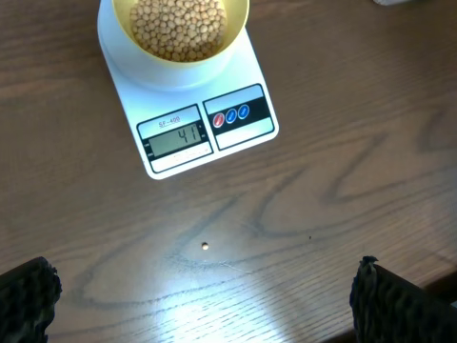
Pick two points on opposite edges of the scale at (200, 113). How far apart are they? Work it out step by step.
True size: about 15.0 cm
Edge pixels: (119, 94), (251, 47)
Size in the image = sqrt((251 - 119)^2 + (94 - 47)^2) = 140 px
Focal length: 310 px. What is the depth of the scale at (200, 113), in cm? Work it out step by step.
Depth = focal length * true size / size in the image = 310 * 15.0 / 140 = 33.2 cm
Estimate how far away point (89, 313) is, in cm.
32.6
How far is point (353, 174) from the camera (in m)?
0.369
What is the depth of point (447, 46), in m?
0.392
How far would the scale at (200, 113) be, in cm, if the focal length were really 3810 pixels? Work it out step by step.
Depth = focal length * true size / size in the image = 3810 * 15.0 / 140 = 408.2 cm
